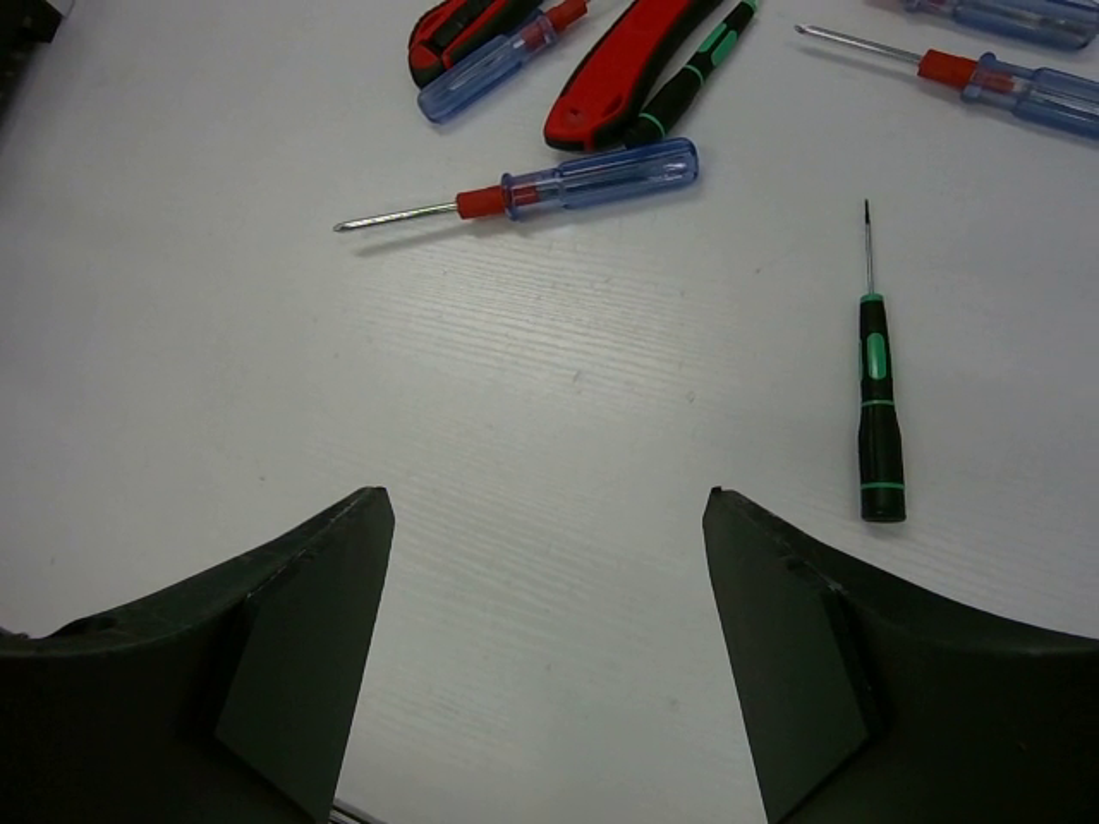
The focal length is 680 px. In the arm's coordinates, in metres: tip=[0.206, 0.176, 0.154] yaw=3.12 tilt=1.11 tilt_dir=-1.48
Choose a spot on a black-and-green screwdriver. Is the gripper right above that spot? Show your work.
Black-and-green screwdriver: at (880, 430)
Where the gripper would land: (626, 539)
Offset right in the image ≈ 0.105 m
Offset up in the image ≈ 0.041 m
Image right, in the arm's axes = (cos(yaw), sin(yaw)) = (cos(3.12), sin(3.12)) = (-1.000, 0.022)
Image up, in the arm's axes = (-sin(yaw), cos(yaw)) = (-0.022, -1.000)
Move = offset right × image right + offset up × image up = 0.105 × (-1.000, 0.022) + 0.041 × (-0.022, -1.000) = (-0.106, -0.039) m
Goal = tip + move = (0.206, 0.176) + (-0.106, -0.039) = (0.100, 0.137) m
Distance to move = √((-0.106)² + (-0.039)²) = 0.113 m
Lined up (within 0.02 m)? 0.113 ≥ 0.02, so no
